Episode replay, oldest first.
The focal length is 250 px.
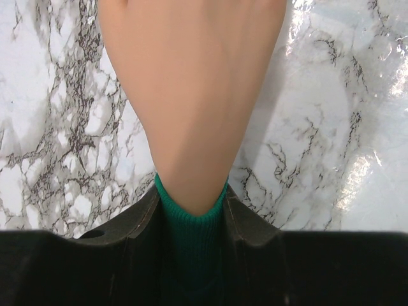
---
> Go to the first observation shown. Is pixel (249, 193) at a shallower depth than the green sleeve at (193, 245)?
no
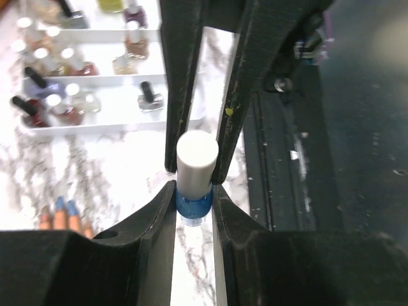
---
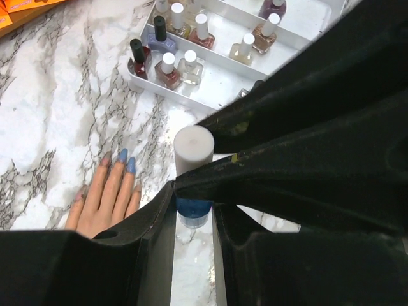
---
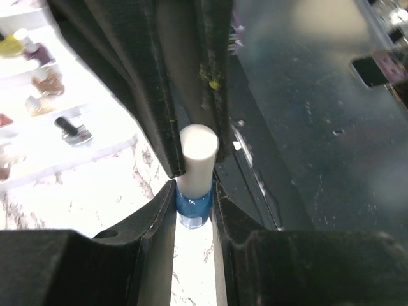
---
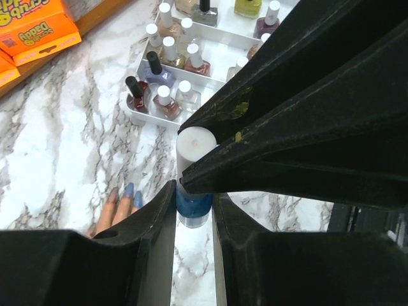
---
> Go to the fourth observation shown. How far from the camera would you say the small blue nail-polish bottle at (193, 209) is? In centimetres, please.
About 12.4 centimeters.
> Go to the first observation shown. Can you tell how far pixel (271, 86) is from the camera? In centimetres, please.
Approximately 17.8 centimeters.
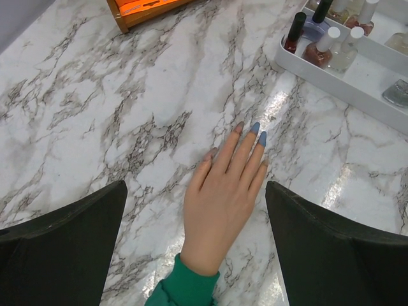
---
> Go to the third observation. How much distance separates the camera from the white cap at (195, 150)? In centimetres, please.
It's about 8.7 centimeters away.
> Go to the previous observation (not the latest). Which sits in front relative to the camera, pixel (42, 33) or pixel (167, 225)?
Pixel (167, 225) is nearer.
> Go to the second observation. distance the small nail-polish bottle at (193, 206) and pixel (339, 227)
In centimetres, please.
Around 39.0 centimeters, point to point.
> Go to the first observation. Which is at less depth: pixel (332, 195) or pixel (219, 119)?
Pixel (219, 119) is closer.
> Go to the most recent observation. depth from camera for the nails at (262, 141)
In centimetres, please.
33.8 centimeters from the camera.
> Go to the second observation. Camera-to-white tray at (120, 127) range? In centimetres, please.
Looks like 37.8 centimeters.
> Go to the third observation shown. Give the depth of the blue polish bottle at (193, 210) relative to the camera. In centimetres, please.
Its depth is about 12.5 centimeters.
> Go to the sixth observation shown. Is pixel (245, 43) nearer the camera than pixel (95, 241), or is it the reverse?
Should be pixel (95, 241).
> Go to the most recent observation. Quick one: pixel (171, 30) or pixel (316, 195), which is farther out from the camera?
Pixel (171, 30) is deeper.
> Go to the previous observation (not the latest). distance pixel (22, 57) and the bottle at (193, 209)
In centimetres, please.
Somewhere around 39.7 centimeters.
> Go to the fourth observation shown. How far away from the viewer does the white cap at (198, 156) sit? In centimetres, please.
8.6 centimeters, roughly.
